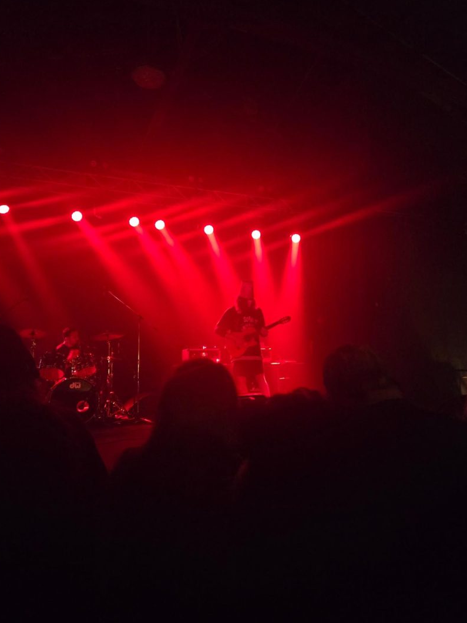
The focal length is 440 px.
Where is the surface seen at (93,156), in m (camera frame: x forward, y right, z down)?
(6.13, -1.94, -2.15)

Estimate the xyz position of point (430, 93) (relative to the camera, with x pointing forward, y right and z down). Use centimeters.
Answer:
(494, 222, -245)

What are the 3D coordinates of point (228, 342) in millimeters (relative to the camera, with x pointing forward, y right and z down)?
(6274, -66, 449)

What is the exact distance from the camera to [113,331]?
6961 millimetres

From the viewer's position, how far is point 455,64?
15.4ft

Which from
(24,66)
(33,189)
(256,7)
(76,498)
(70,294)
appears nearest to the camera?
(76,498)

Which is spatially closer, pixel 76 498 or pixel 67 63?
pixel 76 498

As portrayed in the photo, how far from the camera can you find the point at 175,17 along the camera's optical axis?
4240 mm

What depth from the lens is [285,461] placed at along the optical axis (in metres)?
1.08

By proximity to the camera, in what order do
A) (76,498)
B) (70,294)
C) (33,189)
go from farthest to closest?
1. (70,294)
2. (33,189)
3. (76,498)

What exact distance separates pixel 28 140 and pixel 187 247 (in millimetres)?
3283

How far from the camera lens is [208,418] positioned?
4.33ft

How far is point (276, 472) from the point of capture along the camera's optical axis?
3.54 feet

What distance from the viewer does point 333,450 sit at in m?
1.05

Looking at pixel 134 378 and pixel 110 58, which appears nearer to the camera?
pixel 110 58

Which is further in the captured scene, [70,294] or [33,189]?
[70,294]

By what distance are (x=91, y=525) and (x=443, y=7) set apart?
16.7ft

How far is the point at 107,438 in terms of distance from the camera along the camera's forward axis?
14.5ft

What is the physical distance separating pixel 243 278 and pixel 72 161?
382 cm

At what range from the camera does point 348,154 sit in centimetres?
614

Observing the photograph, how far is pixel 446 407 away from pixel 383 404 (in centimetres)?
121

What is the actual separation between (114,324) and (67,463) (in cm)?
679

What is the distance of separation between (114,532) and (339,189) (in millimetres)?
6688
